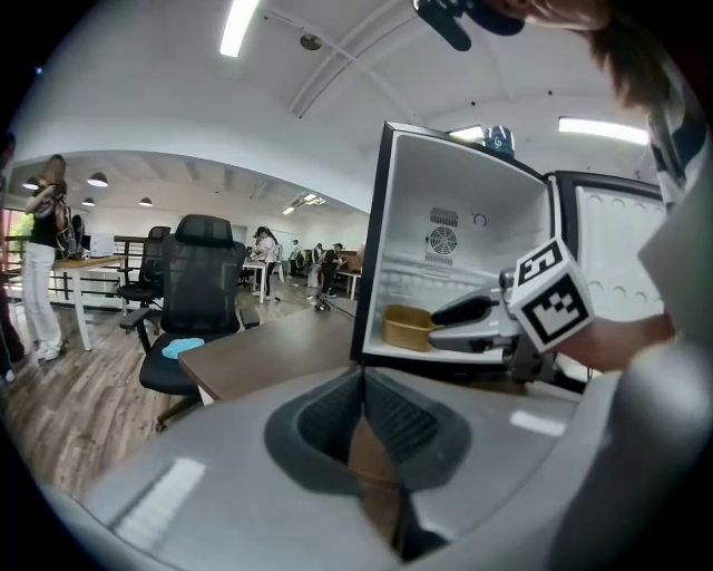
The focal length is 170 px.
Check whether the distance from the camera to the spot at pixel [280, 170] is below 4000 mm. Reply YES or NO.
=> YES.
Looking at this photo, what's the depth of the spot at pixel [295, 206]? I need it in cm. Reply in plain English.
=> From where the picture was taken, the spot at pixel [295, 206] is about 434.6 cm away.
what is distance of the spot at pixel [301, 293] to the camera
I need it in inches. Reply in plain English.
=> The spot at pixel [301, 293] has a depth from the camera of 150.3 in.
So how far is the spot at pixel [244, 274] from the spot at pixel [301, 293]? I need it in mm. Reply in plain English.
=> The distance of the spot at pixel [244, 274] from the spot at pixel [301, 293] is about 1388 mm.
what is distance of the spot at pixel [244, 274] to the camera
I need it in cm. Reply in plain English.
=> In camera coordinates, the spot at pixel [244, 274] has a depth of 338.9 cm.
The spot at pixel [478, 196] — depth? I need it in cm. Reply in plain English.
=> From where the picture was taken, the spot at pixel [478, 196] is about 37.5 cm away.
